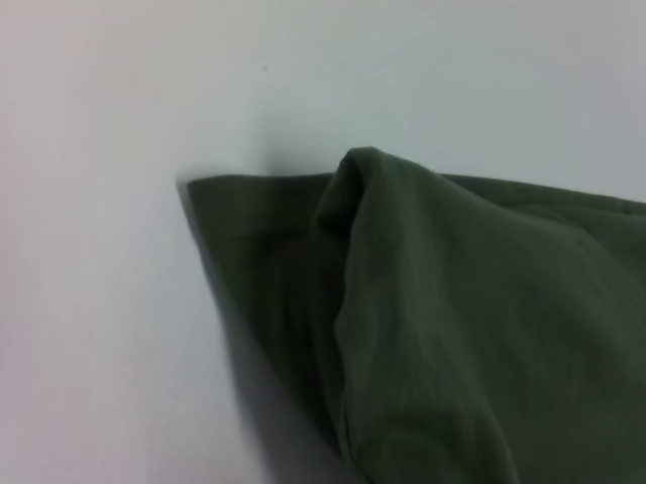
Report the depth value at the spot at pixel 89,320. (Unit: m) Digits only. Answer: 0.164
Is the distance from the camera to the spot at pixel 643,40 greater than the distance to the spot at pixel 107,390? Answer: yes
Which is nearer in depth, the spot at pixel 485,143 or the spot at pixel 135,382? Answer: spot at pixel 135,382
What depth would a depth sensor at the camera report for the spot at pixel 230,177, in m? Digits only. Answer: 0.195
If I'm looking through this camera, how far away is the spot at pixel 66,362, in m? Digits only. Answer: 0.159
